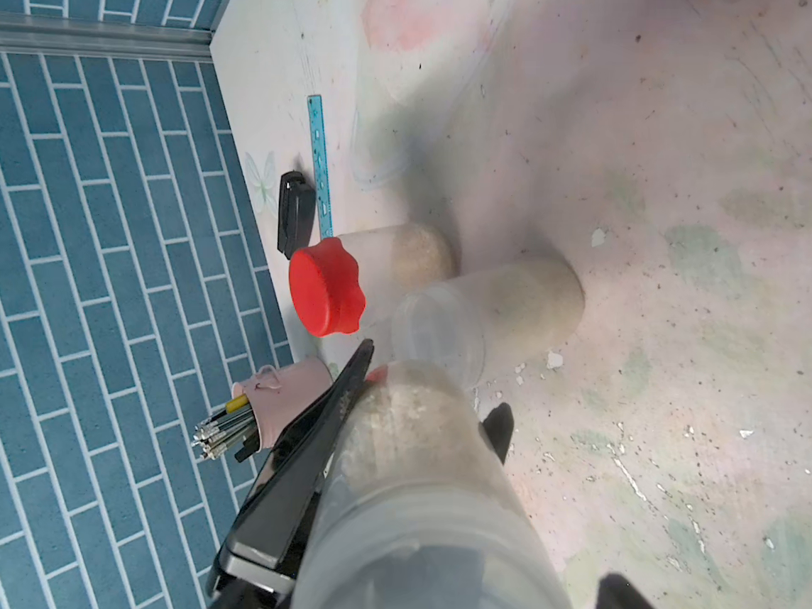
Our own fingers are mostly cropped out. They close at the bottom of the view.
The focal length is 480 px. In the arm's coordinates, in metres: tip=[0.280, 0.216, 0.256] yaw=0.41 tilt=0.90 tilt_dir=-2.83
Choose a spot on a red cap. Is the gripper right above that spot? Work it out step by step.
Red cap: at (324, 269)
Spot straight below the gripper: (416, 598)
Offset right in the picture ~ -0.252 m
Offset up in the picture ~ -0.014 m, ignoring height (the point only appears above the landing spot because of the viewpoint)
Picture right, in the arm's axes = (cos(yaw), sin(yaw)) = (cos(0.41), sin(0.41)) = (0.917, 0.399)
Picture up, in the arm's axes = (-sin(yaw), cos(yaw)) = (-0.399, 0.917)
Move = offset right * picture right + offset up * picture up = -0.252 * (0.917, 0.399) + (-0.014) * (-0.399, 0.917) = (-0.225, -0.113) m
Goal = tip + move = (0.280, 0.216) + (-0.225, -0.113) = (0.055, 0.103) m
Length of the move = sqrt((-0.225)**2 + (-0.113)**2) = 0.252 m
Lined up (within 0.02 m)? 0.252 >= 0.02, so no
